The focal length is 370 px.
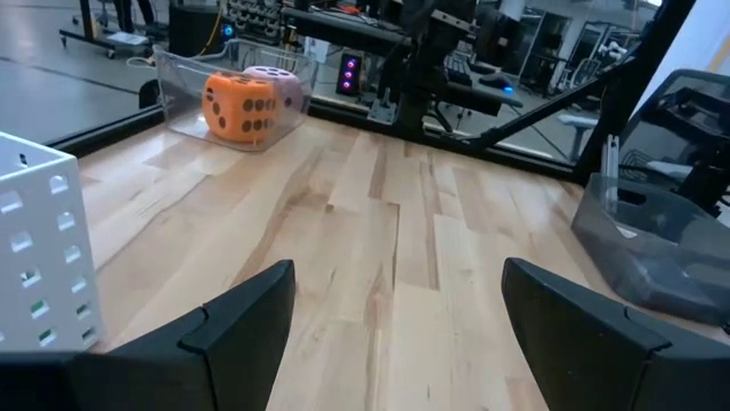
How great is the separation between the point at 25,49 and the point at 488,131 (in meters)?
4.23

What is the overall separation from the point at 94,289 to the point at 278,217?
19.6 centimetres

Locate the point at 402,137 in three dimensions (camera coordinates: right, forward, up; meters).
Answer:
(0.066, 0.722, 0.139)

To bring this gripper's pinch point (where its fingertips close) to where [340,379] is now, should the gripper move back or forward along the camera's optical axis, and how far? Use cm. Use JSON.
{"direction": "forward", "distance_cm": 13.2}

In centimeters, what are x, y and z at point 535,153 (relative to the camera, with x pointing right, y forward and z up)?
(35.1, 77.4, 11.6)

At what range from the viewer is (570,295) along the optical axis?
80mm

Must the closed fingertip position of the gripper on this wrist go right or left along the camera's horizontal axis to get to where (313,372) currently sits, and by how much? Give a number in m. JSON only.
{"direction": "left", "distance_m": 0.046}

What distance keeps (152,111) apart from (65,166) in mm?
406

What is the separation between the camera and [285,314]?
96mm

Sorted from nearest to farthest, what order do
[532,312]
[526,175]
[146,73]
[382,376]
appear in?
[532,312] < [382,376] < [526,175] < [146,73]

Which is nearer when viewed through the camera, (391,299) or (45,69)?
(391,299)

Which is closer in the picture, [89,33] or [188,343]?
[188,343]

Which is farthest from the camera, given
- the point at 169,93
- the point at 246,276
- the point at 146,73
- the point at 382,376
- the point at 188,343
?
the point at 146,73

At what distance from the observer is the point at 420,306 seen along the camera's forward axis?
319 millimetres

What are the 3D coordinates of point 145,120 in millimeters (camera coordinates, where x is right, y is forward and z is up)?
(-303, 498, 120)

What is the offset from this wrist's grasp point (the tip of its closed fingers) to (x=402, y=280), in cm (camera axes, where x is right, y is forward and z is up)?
(2.1, 23.6, -4.7)

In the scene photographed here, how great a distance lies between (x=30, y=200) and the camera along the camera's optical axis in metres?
0.16

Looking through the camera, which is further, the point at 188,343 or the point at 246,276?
the point at 246,276

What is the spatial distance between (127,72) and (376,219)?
382.6 centimetres

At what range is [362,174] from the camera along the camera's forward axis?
0.54 metres

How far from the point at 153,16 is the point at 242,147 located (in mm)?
4676

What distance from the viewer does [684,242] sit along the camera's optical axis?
0.48 meters

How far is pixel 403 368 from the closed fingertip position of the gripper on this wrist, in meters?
0.18

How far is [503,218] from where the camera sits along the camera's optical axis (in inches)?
20.16

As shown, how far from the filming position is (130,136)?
0.47 meters

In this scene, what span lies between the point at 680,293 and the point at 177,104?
0.64m

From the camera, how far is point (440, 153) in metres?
0.70
